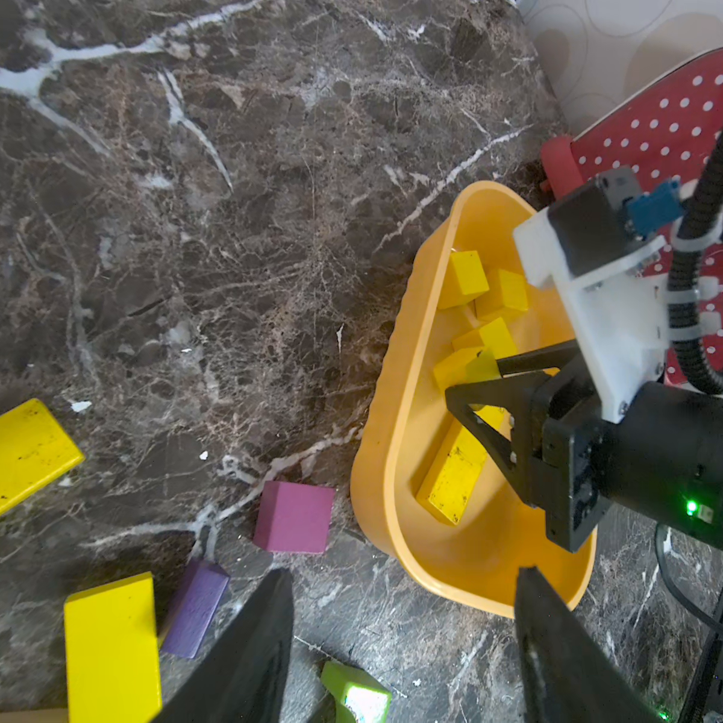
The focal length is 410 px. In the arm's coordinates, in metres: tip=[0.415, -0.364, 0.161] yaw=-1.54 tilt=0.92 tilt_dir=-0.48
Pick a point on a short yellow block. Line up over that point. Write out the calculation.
Short yellow block: pixel (112, 643)
Spot straight below the gripper: (267, 543)
Error right in the picture ~ -0.054 m
Error up in the picture ~ -0.034 m
Picture right, in the arm's axes = (cos(yaw), sin(yaw)) = (cos(-1.54), sin(-1.54)) = (0.031, -1.000)
Picture up, in the arm's axes = (-sin(yaw), cos(yaw)) = (1.000, 0.031)
Move = error right * picture right + error up * picture up = -0.054 * (0.031, -1.000) + (-0.034) * (1.000, 0.031) = (-0.036, 0.053) m
Goal = tip + move = (0.415, -0.364) + (-0.036, 0.053) = (0.379, -0.311) m
Length of the move = sqrt((-0.036)**2 + 0.053**2) = 0.064 m
Lined up before the move (within 0.02 m)? 0.064 >= 0.02, so no
